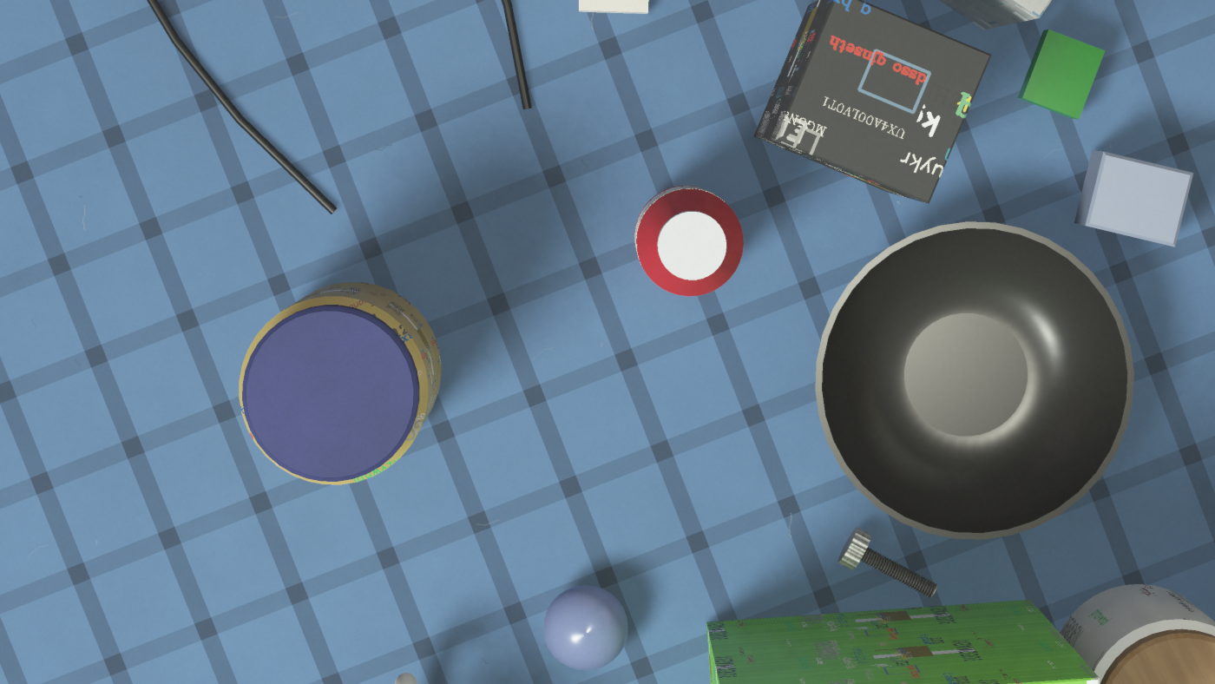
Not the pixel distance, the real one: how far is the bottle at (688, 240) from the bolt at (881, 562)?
0.21 meters.

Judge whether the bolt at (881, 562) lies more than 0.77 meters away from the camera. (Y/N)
Y.

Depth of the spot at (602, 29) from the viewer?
1.60 meters.

